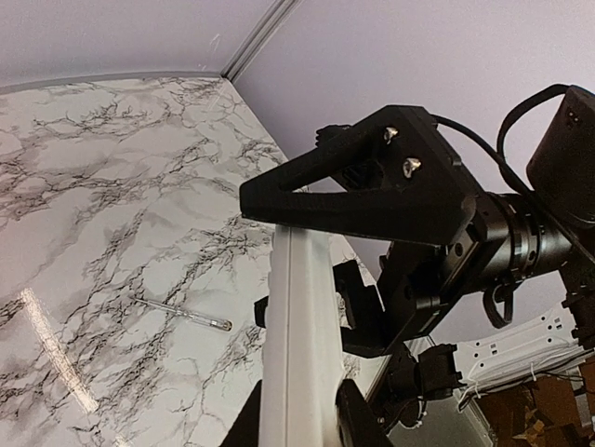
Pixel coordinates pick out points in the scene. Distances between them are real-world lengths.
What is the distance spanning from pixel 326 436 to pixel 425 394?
0.48m

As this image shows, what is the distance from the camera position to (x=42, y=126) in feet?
1.05

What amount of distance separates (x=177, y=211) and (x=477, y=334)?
67.8 centimetres

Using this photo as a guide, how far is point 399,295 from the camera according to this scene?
15.4 cm

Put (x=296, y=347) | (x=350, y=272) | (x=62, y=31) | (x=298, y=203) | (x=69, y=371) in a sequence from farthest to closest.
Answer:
(x=62, y=31) > (x=69, y=371) > (x=350, y=272) > (x=298, y=203) > (x=296, y=347)

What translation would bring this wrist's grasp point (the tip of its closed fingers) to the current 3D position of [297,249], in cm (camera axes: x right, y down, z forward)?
(-0.3, -4.6, 1.6)

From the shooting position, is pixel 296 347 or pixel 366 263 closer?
pixel 296 347

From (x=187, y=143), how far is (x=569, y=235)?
0.53 m

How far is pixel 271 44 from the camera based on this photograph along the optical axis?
2.140 feet

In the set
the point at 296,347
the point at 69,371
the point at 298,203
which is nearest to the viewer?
the point at 296,347

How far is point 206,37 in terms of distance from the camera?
0.56 metres

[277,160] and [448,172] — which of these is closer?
[448,172]

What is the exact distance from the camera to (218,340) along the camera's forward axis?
14.42 inches

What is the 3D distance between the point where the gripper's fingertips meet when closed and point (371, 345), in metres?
0.09

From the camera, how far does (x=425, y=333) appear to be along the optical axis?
0.524ft

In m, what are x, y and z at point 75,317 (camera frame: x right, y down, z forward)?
(-0.241, 0.092, 0.264)

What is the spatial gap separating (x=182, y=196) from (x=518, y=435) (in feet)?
6.98

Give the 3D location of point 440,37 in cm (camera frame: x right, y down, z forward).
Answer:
(25.5, -35.8, 47.4)

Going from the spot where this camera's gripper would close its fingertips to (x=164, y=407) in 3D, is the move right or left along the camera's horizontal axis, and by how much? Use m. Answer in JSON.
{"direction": "left", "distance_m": 0.152}

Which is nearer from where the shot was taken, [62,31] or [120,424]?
[120,424]

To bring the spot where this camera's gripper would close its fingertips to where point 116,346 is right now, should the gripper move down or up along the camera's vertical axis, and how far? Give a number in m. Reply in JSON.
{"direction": "down", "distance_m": 0.072}

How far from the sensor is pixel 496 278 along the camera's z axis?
142 millimetres

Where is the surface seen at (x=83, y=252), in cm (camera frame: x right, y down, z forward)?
(-25.5, 2.7, 30.2)

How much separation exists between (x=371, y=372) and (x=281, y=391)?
20.12 inches

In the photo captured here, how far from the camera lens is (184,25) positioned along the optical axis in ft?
1.61

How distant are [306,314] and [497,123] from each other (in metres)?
0.57

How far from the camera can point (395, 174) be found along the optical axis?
114 mm
